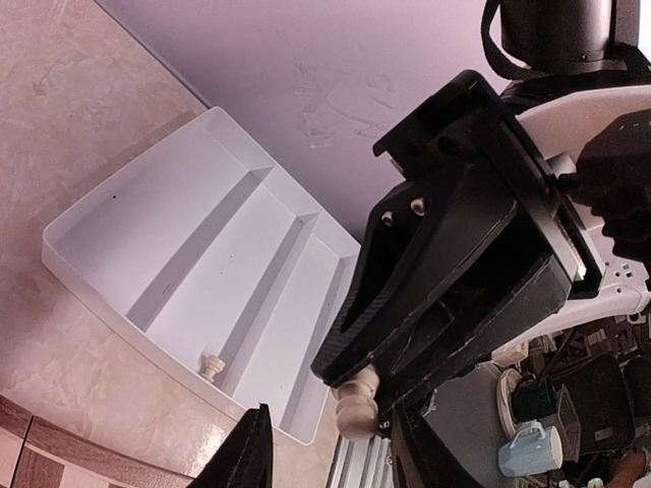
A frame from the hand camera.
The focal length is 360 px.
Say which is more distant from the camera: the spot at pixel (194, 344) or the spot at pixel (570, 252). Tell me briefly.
The spot at pixel (194, 344) is farther.
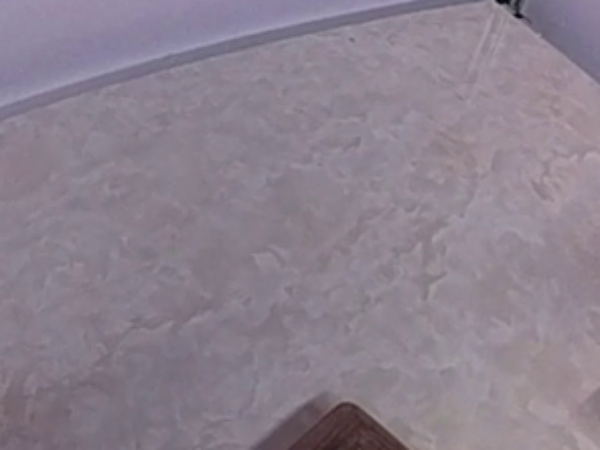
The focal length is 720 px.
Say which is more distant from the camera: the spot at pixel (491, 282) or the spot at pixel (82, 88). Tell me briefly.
The spot at pixel (82, 88) is farther.
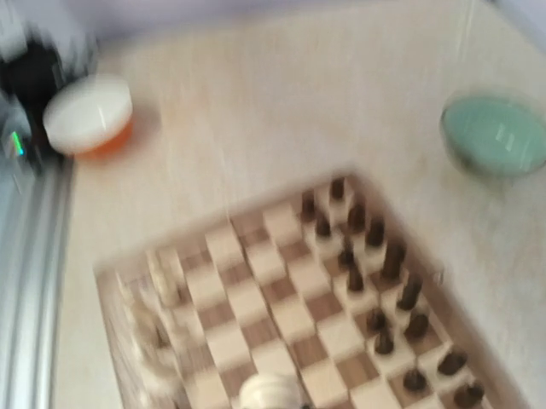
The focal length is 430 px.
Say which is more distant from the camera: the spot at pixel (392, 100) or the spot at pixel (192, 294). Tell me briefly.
The spot at pixel (392, 100) is farther.
